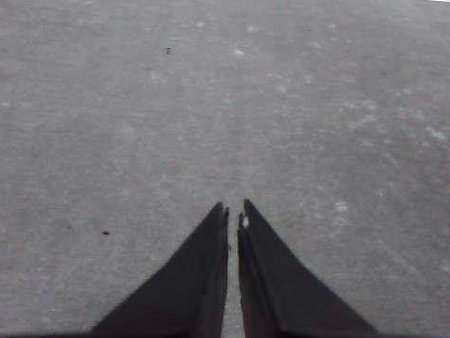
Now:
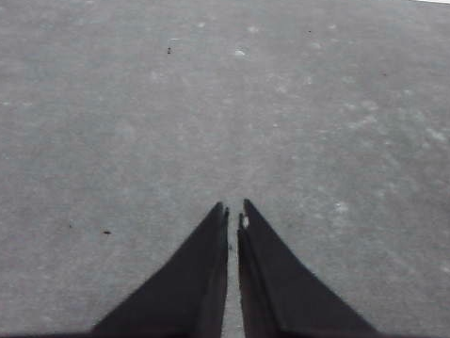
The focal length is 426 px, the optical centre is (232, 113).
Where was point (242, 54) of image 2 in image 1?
[241, 53]
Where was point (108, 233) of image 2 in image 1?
[107, 233]
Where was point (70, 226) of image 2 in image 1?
[69, 227]
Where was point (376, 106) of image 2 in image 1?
[375, 105]
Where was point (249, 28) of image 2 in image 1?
[248, 28]
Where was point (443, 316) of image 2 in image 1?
[444, 316]
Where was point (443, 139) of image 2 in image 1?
[443, 138]
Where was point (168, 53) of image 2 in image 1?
[168, 53]
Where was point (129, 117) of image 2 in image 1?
[128, 117]
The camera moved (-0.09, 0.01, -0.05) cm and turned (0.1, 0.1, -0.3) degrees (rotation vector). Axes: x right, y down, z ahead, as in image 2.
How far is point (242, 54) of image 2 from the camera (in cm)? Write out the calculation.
Match in image 1: (241, 53)
Lens distortion: small
Corrected for the turn = (241, 53) rotated by (-0.1, -0.1, 0.3) degrees = (241, 54)
Disparity in x = 241 − 242 = -1 px, too small to triangulate
Depth by eye ≈ 48.0 cm
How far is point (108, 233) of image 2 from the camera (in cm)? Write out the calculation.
Match in image 1: (107, 233)
Lens distortion: small
Corrected for the turn = (107, 233) rotated by (-0.1, -0.1, 0.3) degrees = (106, 233)
Disparity in x = 106 − 108 = -2 px, too small to triangulate
Depth by eye ≈ 25.3 cm
